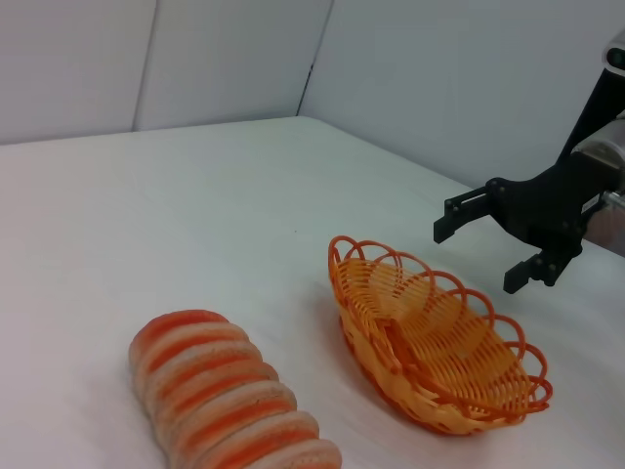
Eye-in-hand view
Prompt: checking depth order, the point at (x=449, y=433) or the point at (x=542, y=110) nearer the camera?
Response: the point at (x=449, y=433)

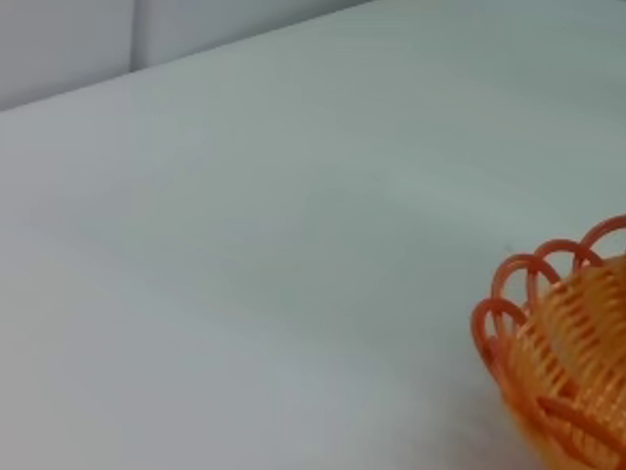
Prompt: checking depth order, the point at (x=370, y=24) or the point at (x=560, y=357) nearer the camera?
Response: the point at (x=560, y=357)

